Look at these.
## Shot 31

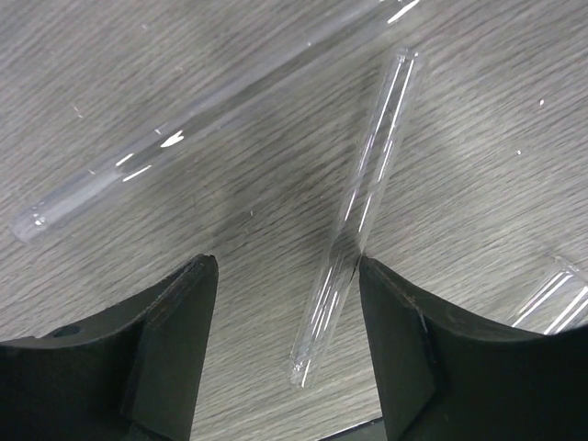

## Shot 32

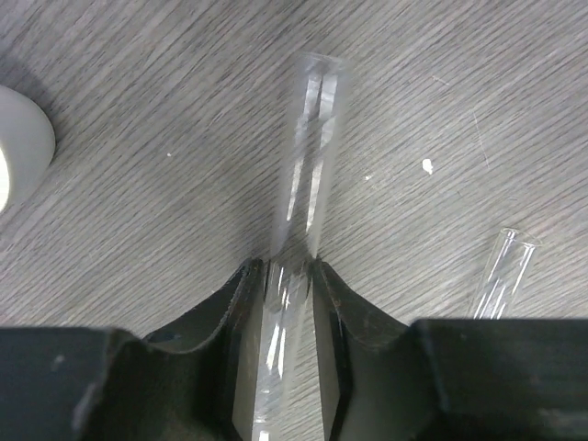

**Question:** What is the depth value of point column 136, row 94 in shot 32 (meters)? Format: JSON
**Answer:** {"estimate_m": 0.125}

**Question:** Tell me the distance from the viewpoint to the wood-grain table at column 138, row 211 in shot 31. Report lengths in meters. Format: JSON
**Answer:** {"estimate_m": 0.154}

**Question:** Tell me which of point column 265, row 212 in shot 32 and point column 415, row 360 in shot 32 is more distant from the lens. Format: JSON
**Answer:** {"estimate": "point column 265, row 212 in shot 32"}

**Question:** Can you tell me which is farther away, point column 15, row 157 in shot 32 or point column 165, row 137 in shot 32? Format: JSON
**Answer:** {"estimate": "point column 165, row 137 in shot 32"}

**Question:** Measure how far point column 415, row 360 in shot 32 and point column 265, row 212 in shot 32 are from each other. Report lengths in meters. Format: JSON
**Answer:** {"estimate_m": 0.109}

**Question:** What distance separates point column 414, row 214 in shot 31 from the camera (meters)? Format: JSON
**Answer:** {"estimate_m": 0.146}

